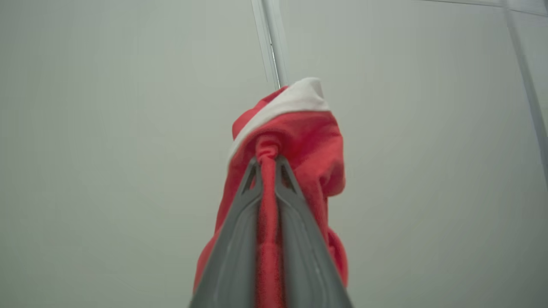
distance from camera to pixel 143,87 - 17.5 in
pixel 133,178 depth value - 16.4 in
camera proximity pixel 116,38 vs pixel 404,26 - pixel 116,38
range to pixel 391,33 - 21.5 in
pixel 375,106 camera range - 21.7 in
pixel 381,118 depth (from camera) - 22.0 in
